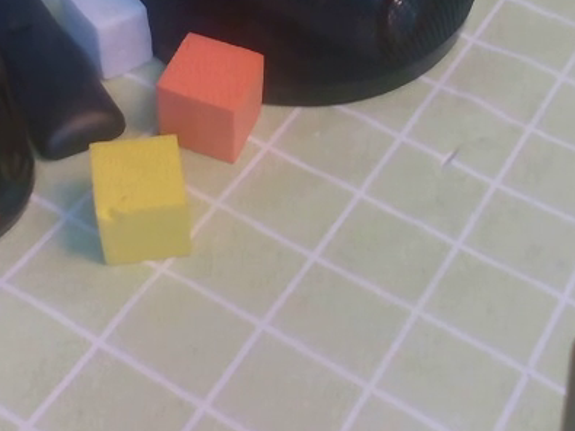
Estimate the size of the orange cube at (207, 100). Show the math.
Real span: about 4.9 cm
Endpoints: (192, 148), (227, 43)
Apparent span = sqrt((227 - 192)^2 + (148 - 43)^2) = 111 px
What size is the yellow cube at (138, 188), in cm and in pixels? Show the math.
Real span: about 4.8 cm
Endpoints: (132, 141), (149, 259)
Apparent span = sqrt((149 - 132)^2 + (259 - 141)^2) = 119 px
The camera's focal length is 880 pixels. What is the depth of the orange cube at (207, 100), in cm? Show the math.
Depth = focal length * real span / apparent span = 880 * 4.9 / 111 = 38.8 cm
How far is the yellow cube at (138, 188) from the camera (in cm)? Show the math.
Depth = focal length * real span / apparent span = 880 * 4.8 / 119 = 35.5 cm
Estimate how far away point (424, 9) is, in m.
0.411
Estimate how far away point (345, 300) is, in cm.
36.2
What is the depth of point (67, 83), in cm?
39.3
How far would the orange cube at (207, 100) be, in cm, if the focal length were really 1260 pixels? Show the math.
Depth = focal length * real span / apparent span = 1260 * 4.9 / 111 = 55.6 cm
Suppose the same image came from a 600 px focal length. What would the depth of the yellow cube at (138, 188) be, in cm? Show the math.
Depth = focal length * real span / apparent span = 600 * 4.8 / 119 = 24.2 cm
